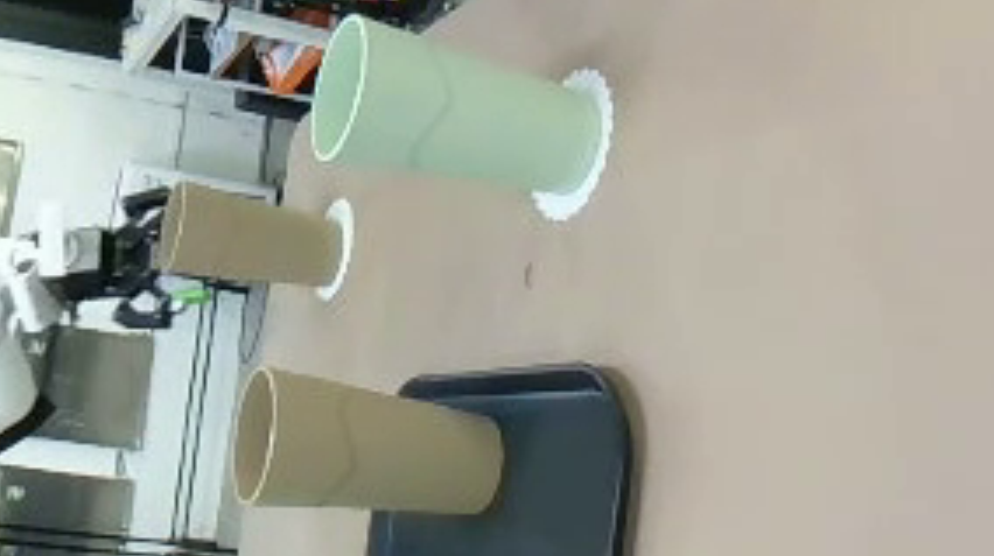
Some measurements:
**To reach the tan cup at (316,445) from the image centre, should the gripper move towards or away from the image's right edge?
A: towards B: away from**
B

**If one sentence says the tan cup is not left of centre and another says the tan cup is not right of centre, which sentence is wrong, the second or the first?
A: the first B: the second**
A

